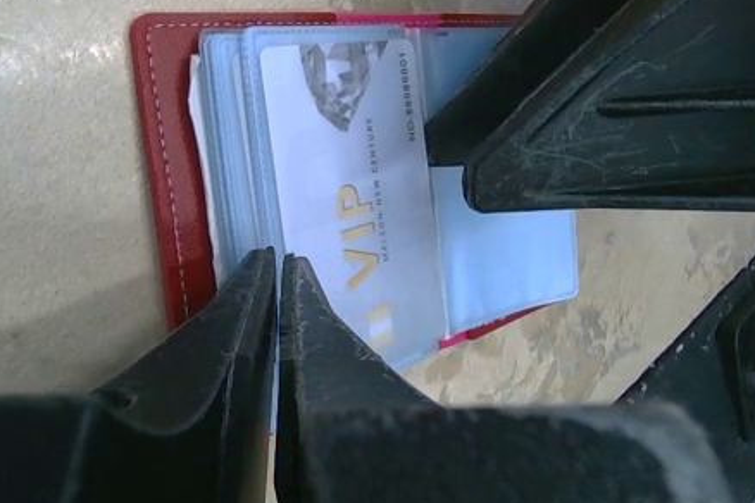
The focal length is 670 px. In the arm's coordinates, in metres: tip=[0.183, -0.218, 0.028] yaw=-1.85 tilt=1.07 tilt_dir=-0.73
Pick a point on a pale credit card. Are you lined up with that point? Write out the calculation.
Pale credit card: at (343, 102)
Spot straight below the gripper: (231, 263)
Error right in the image ≈ 0.025 m
Error up in the image ≈ 0.040 m
Image right, in the arm's axes = (cos(yaw), sin(yaw)) = (cos(-1.85), sin(-1.85)) = (-0.276, -0.961)
Image up, in the arm's axes = (-sin(yaw), cos(yaw)) = (0.961, -0.276)
Move = error right × image right + error up × image up = 0.025 × (-0.276, -0.961) + 0.040 × (0.961, -0.276) = (0.032, -0.035) m
Target = tip + move = (0.183, -0.218) + (0.032, -0.035) = (0.215, -0.253) m
Length of the move = √(0.032² + (-0.035)²) = 0.047 m
Lined up (within 0.02 m)? 0.047 ≥ 0.02, so no
